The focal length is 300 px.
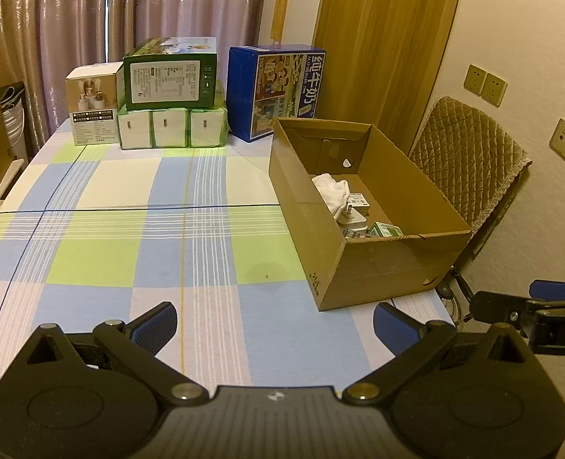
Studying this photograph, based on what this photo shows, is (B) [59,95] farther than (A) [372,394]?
Yes

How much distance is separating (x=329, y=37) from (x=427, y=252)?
710mm

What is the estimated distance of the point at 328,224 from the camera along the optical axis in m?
0.34

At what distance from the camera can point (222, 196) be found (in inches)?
21.48

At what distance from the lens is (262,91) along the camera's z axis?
0.64 m

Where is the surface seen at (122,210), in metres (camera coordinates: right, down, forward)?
(-0.278, -0.033, 0.474)

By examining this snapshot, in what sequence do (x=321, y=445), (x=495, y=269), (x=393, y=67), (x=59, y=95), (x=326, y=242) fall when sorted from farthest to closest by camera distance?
(x=59, y=95)
(x=393, y=67)
(x=495, y=269)
(x=326, y=242)
(x=321, y=445)

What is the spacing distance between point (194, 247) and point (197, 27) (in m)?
1.36

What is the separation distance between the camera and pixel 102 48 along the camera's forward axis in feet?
3.74

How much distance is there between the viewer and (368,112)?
37.76 inches

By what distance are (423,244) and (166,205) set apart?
0.41 metres

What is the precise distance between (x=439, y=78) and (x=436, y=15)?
0.24 metres

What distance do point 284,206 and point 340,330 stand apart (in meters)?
0.24

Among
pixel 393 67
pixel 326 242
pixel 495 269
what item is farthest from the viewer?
pixel 393 67

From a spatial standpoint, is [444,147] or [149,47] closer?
[149,47]

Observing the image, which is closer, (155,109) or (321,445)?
(321,445)

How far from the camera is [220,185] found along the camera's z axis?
1.859ft

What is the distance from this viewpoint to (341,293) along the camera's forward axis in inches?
14.54

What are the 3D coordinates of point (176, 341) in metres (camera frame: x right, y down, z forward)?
(-0.125, 0.133, 0.324)

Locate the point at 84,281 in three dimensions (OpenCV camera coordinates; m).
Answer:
(-0.279, 0.073, 0.357)

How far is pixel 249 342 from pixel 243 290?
0.08 meters

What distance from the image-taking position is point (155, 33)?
1.21 meters

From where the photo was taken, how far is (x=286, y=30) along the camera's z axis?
960 mm
